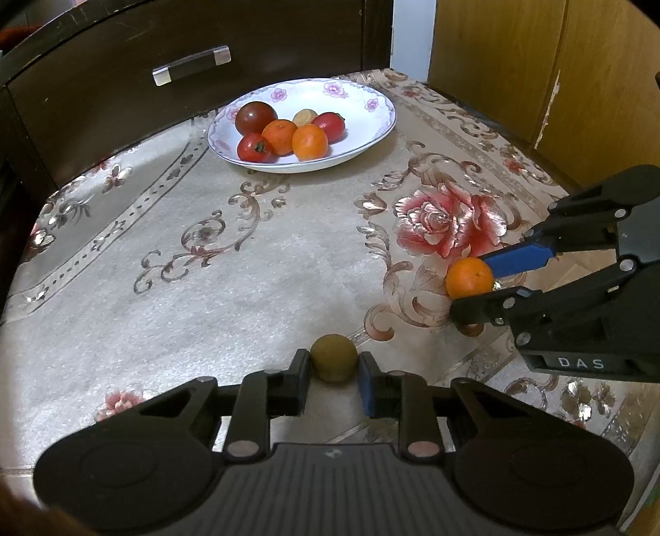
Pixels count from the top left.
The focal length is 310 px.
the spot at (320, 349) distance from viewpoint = 15 cm
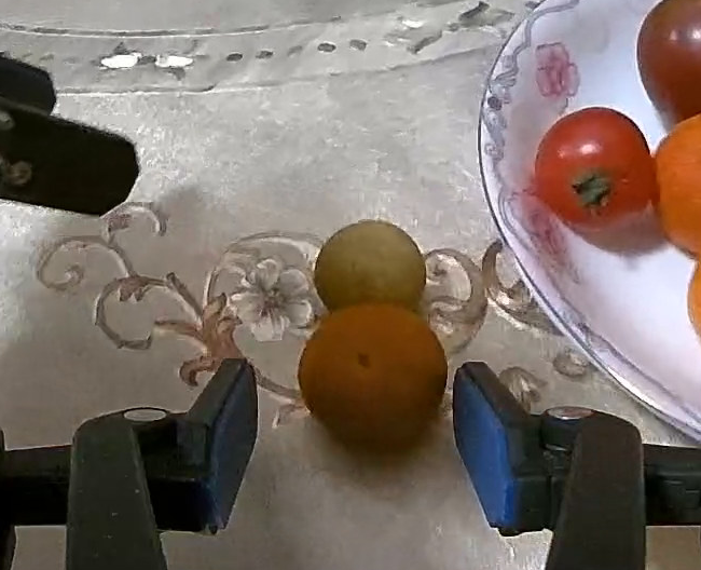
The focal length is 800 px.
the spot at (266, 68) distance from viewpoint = 25 cm
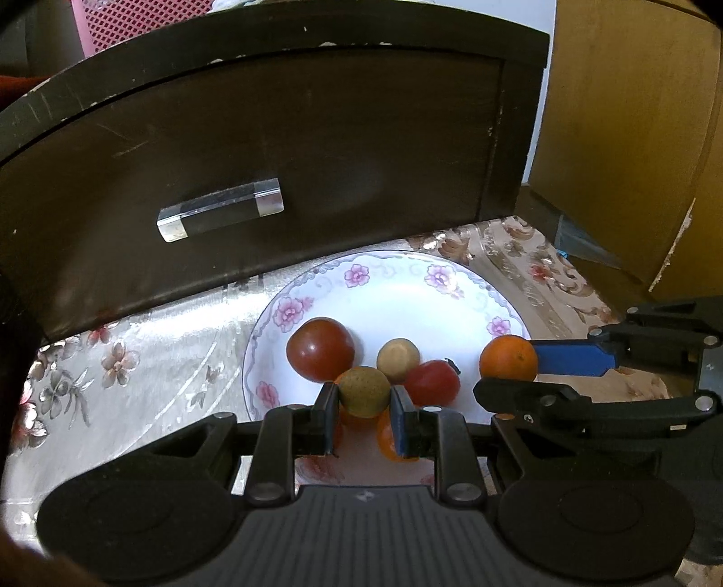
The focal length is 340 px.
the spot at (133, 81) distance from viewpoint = 13 cm
